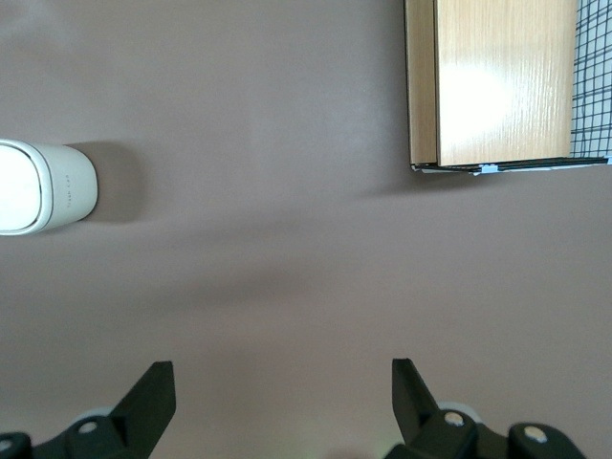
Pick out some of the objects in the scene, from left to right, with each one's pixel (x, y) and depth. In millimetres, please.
- white plastic container: [43, 186], 488 mm
- light wooden box: [490, 81], 437 mm

